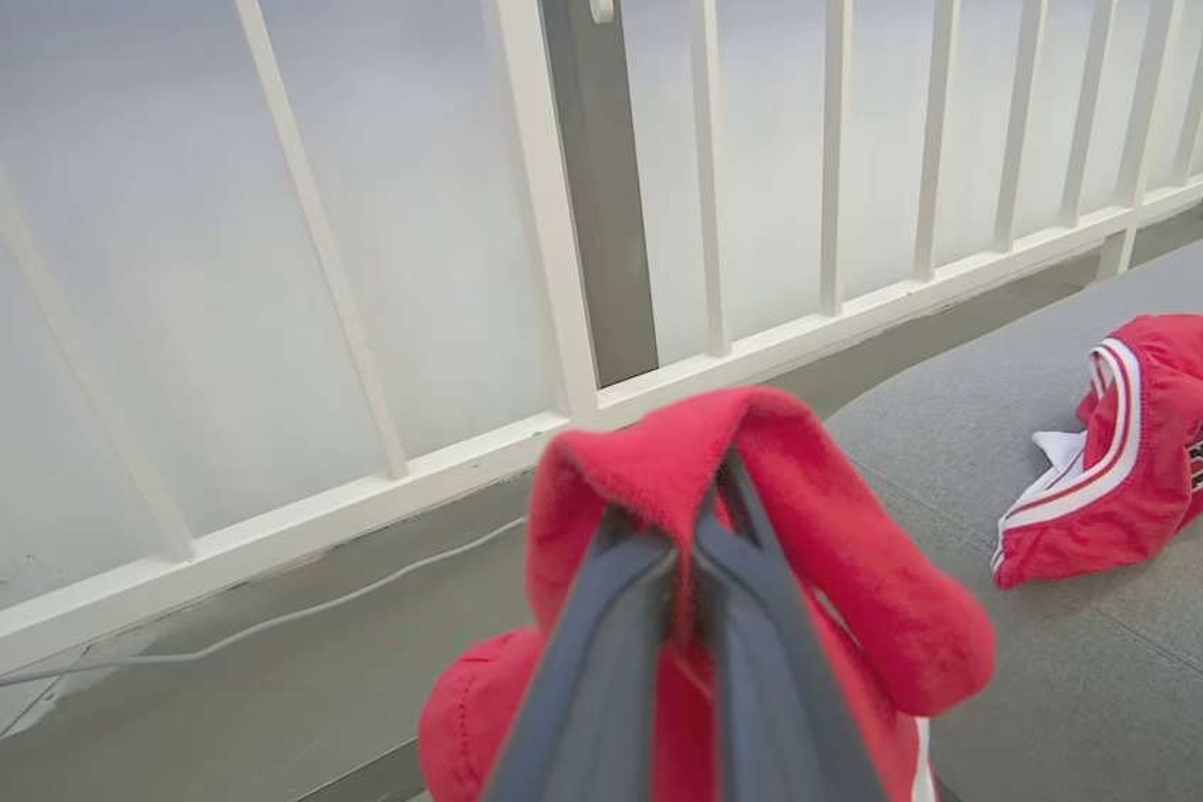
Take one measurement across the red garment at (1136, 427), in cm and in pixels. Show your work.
Physical size ≈ 12.7 cm
Edge pixels: (1094, 349), (1188, 521)
Size in the image = √((1188 − 1094)² + (521 − 349)²) = 196 px
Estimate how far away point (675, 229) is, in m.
1.01
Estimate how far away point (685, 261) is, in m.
1.04
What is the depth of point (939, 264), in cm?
120.2
